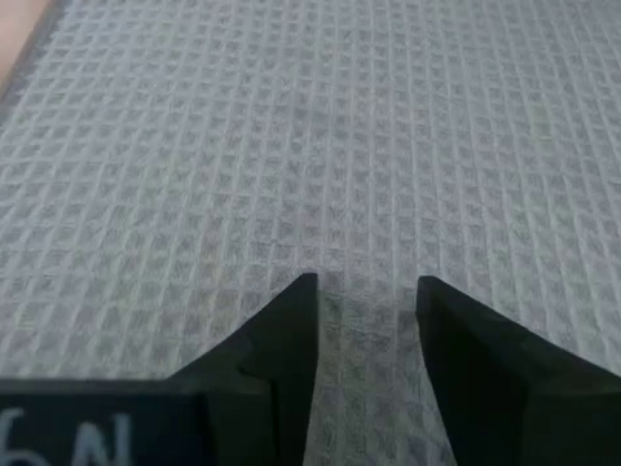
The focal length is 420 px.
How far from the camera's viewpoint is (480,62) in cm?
15.6

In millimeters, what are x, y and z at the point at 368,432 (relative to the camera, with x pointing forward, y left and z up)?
(96, -13, -46)

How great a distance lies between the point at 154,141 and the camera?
134 mm

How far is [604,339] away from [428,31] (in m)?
0.125

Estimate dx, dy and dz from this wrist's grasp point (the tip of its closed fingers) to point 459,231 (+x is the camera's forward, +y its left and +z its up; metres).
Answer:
(0.013, -0.030, 0.019)

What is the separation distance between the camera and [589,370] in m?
0.059

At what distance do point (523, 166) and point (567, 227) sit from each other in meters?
0.024

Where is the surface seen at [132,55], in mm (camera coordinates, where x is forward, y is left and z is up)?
(152, 64, 64)

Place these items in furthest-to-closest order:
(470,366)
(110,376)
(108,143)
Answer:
(108,143) > (110,376) > (470,366)

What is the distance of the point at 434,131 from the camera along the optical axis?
13.9 cm

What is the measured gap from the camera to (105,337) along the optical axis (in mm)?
105

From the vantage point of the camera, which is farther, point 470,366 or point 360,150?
point 360,150

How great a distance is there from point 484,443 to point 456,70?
130 millimetres

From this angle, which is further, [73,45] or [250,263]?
[73,45]

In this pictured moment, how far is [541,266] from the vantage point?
11.7cm

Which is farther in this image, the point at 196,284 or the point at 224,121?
the point at 224,121

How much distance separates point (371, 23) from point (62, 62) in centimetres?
11.5

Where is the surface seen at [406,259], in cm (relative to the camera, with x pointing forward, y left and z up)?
(11.7, -2.7, -0.7)

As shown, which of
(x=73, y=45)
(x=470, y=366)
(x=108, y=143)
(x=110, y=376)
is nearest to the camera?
(x=470, y=366)

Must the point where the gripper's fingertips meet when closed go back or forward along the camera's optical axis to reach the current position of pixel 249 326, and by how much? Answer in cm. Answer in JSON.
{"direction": "back", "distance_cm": 3.2}

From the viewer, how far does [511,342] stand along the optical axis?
6.9 cm

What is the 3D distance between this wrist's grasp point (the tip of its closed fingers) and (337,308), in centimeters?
0.7

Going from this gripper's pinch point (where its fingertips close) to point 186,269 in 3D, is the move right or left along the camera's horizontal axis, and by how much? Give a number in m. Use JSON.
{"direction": "left", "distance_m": 0.047}

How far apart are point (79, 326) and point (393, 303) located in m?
0.080

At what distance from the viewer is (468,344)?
0.074m

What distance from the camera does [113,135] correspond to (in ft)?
0.442
